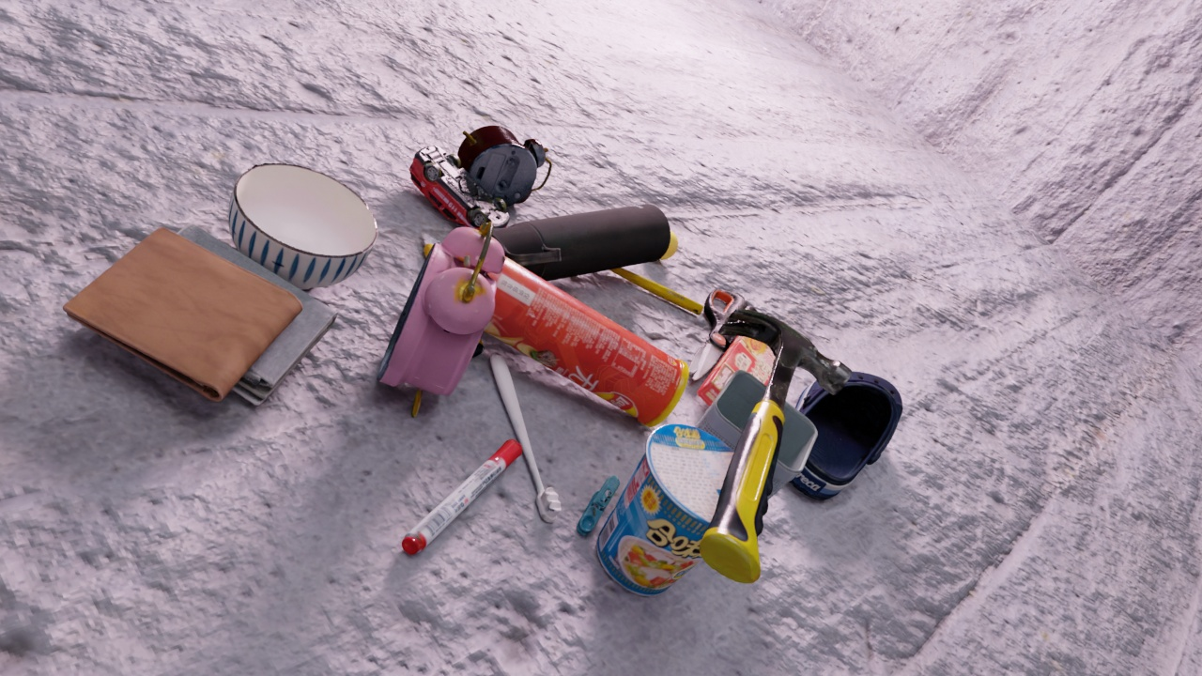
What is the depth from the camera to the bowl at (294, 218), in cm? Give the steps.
Edge pixels: (235, 183), (364, 260)
Real size across the line of sight ≈ 12.4 cm
Apparent size = √((364 - 235)² + (260 - 183)²) = 150 px
Focal length ≈ 860 px
Distance = focal length × real size / apparent size = 860 × 12.4 / 150 = 71.1 cm
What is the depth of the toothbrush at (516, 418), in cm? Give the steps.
Edge pixels: (498, 355), (553, 520)
Real size across the line of sight ≈ 14.6 cm
Apparent size = √((553 - 498)² + (520 - 355)²) = 174 px
Distance = focal length × real size / apparent size = 860 × 14.6 / 174 = 72.2 cm
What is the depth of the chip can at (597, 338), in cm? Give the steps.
Edge pixels: (496, 294), (679, 402)
Real size across the line of sight ≈ 19.3 cm
Apparent size = √((679 - 496)² + (402 - 294)²) = 212 px
Distance = focal length × real size / apparent size = 860 × 19.3 / 212 = 78.3 cm
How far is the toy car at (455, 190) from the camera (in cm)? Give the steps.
Edge pixels: (417, 151), (499, 227)
Real size across the line of sight ≈ 11.9 cm
Apparent size = √((499 - 417)² + (227 - 151)²) = 112 px
Distance = focal length × real size / apparent size = 860 × 11.9 / 112 = 91.4 cm
